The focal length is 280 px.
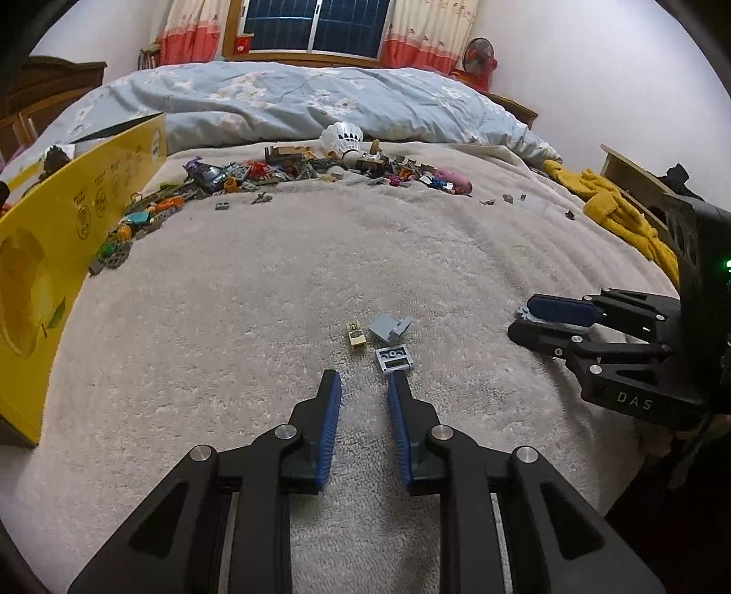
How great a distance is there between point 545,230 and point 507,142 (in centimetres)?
53.5

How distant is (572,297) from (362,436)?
0.715 feet

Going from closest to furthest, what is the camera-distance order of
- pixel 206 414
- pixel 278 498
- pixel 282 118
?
pixel 278 498 < pixel 206 414 < pixel 282 118

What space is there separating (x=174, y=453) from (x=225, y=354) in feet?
0.17

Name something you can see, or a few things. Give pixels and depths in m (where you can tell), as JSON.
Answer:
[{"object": "white towel", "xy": [228, 320], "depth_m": 0.132}, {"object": "grey studded brick", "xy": [394, 359], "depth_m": 0.131}, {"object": "yellow cloth", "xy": [616, 214]}, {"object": "blue duvet", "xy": [297, 95], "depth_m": 0.459}, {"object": "yellow cardboard box", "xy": [68, 238]}, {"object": "white shuttlecock", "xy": [343, 136], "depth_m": 0.349}]

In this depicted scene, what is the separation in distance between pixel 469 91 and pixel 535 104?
1525mm

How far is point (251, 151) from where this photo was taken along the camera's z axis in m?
0.36

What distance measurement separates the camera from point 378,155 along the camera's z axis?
32.7 cm

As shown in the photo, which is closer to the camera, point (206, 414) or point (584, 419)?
point (206, 414)

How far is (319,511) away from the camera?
80mm

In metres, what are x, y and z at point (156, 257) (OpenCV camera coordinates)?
(-0.148, -0.035, 0.157)

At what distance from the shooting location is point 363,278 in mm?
171

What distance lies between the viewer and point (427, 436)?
0.08 m

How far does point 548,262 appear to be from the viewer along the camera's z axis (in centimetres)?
23.4

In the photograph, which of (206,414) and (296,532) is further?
(206,414)

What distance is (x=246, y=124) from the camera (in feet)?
1.27

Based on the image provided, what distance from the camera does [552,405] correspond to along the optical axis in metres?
0.12

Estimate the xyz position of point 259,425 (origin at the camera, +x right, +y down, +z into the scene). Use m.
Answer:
(-0.042, 0.047, 0.099)
